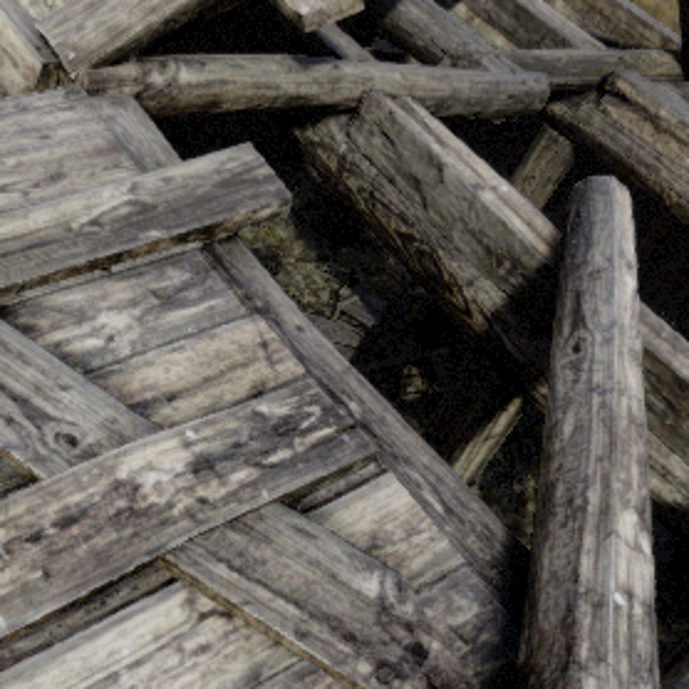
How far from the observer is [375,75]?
6.47 m

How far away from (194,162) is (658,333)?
303cm

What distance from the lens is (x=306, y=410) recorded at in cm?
328

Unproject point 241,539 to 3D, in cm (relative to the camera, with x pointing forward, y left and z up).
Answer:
(284, 39, -72)

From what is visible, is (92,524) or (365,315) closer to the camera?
(92,524)

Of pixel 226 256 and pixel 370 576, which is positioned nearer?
pixel 370 576

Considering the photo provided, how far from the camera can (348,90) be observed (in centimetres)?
630

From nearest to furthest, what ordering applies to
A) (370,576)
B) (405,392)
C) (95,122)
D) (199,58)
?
1. (370,576)
2. (95,122)
3. (199,58)
4. (405,392)

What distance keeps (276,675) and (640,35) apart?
36.1 feet

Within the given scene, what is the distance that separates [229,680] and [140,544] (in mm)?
557

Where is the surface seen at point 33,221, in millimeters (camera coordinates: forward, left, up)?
(3718, 1489, 569)

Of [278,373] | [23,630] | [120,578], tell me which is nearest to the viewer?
[23,630]

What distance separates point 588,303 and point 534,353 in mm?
1137

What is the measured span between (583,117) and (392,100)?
388 centimetres

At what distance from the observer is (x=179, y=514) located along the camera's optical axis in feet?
9.17

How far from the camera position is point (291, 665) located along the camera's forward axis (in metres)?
2.62

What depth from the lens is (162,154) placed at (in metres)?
4.52

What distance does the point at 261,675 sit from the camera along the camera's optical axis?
8.49ft

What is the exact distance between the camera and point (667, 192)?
28.8 feet

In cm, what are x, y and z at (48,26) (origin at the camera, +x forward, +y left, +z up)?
(473, 177, 186)

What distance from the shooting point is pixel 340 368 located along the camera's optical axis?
3.75 m

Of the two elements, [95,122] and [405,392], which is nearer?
[95,122]

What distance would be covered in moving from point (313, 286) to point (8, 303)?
8.91 m
